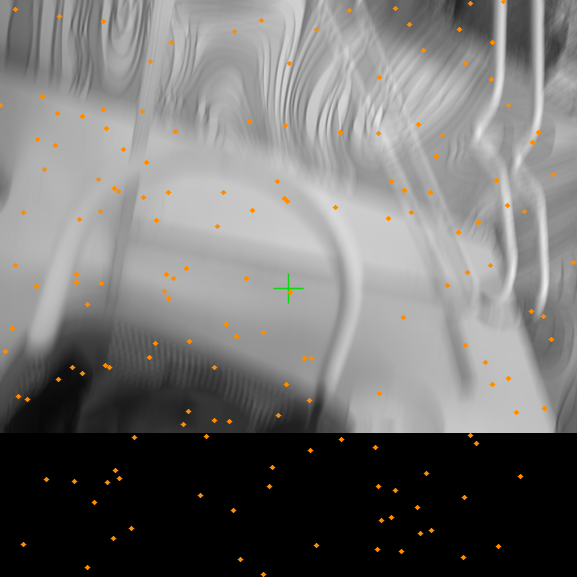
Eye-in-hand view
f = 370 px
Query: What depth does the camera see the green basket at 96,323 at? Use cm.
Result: 34.6 centimeters
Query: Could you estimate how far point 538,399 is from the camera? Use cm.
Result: 71.9 centimeters
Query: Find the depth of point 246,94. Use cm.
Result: 64.4 centimeters
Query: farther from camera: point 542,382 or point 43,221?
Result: Point 542,382
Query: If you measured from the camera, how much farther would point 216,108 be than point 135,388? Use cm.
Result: 32.3 centimeters
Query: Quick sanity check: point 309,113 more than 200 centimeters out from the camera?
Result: No
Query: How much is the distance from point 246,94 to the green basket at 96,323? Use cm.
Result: 43.6 centimeters
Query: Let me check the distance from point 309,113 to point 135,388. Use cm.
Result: 51.2 centimeters
